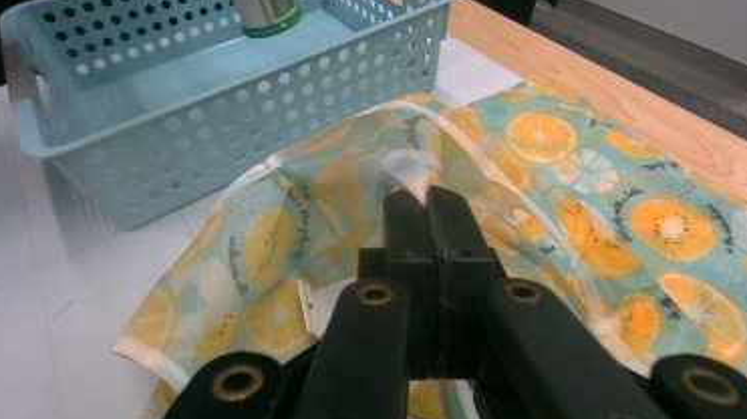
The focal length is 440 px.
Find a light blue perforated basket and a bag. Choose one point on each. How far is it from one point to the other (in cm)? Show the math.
Light blue perforated basket: at (198, 109), depth ≈ 26.0 cm
Bag: at (601, 208), depth ≈ 28.2 cm
Difference in the image plane ≈ 25.8 cm
Depth difference = 28.2 - 26.0 = 2.2 cm
Total distance = sqrt(difference in the image plane^2 + depth difference^2) = sqrt(25.8^2 + 2.2^2) = 25.9 cm
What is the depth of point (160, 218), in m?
0.302
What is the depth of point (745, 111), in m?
1.330
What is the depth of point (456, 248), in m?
0.082
